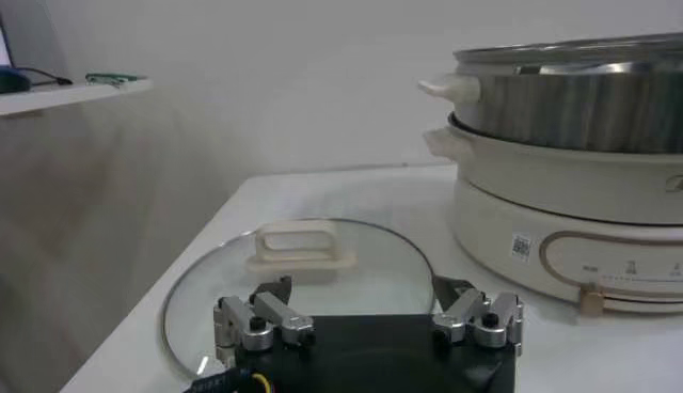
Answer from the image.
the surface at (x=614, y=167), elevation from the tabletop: 0.144 m
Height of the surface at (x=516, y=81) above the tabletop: 0.201 m
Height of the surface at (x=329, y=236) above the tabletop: 0.063 m
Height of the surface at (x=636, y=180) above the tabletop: 0.134 m
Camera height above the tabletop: 0.236 m
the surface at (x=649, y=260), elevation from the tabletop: 0.071 m
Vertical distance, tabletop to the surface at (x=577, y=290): 0.035 m
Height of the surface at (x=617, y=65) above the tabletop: 0.212 m
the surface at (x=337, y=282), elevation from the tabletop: 0.000 m
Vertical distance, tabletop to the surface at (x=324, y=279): 0.000 m
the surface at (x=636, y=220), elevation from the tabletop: 0.102 m
